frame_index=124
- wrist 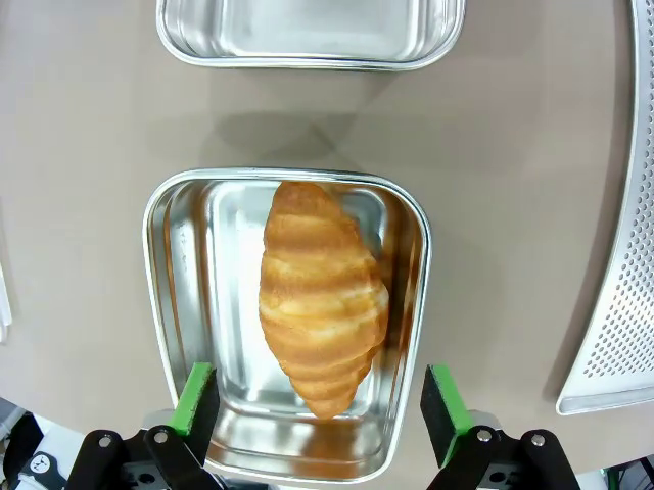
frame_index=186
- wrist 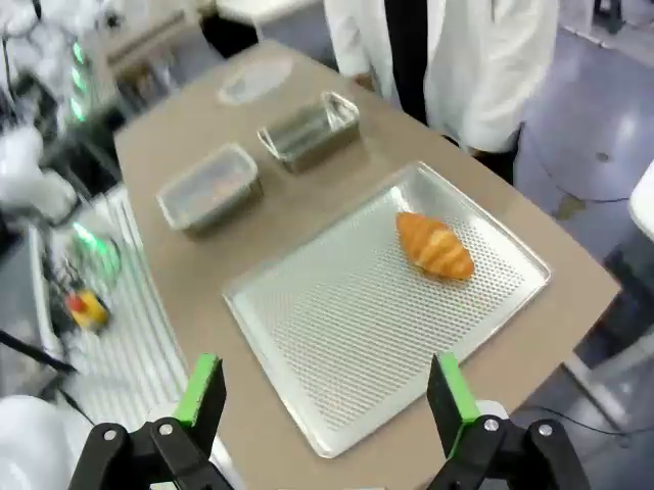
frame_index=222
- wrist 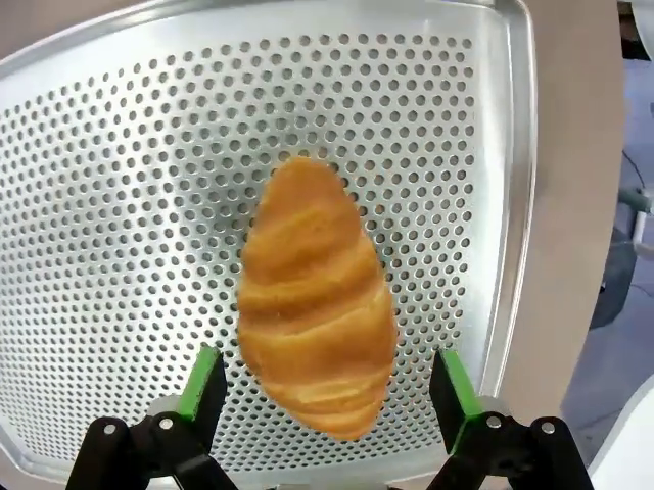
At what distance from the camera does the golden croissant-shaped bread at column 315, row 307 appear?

0.13 meters

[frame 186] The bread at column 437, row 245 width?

0.07 meters

